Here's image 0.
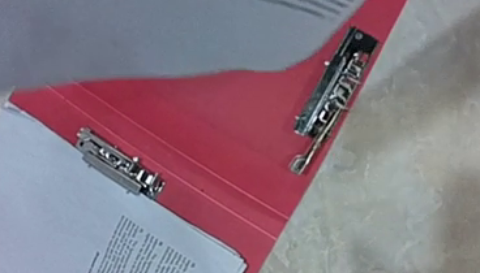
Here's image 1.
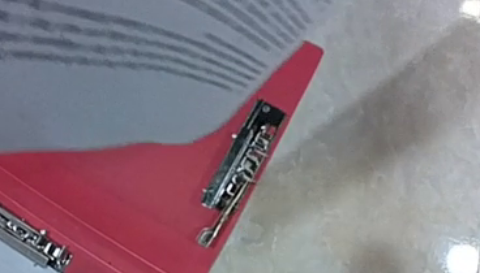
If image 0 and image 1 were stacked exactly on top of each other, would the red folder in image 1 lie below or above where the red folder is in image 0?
below
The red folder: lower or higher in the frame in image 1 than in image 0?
lower
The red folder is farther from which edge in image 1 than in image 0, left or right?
right
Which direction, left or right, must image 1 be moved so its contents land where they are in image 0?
right
